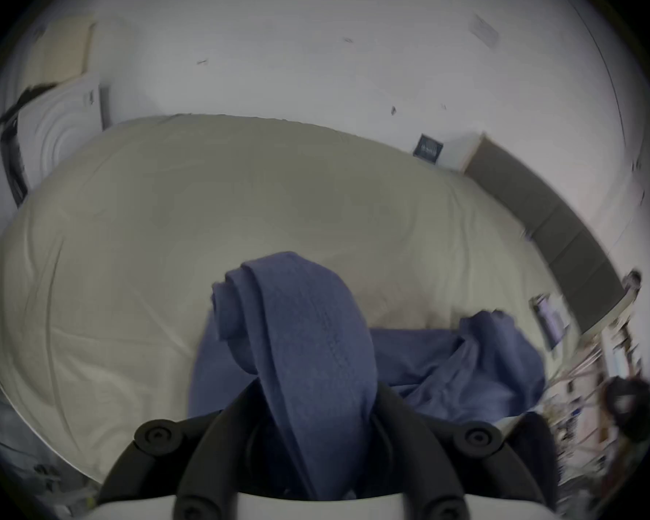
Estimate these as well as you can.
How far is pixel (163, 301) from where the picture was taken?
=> Approx. 6.8 inches
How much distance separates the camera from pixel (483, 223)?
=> Approx. 22.3 inches
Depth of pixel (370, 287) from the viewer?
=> Approx. 10.2 inches
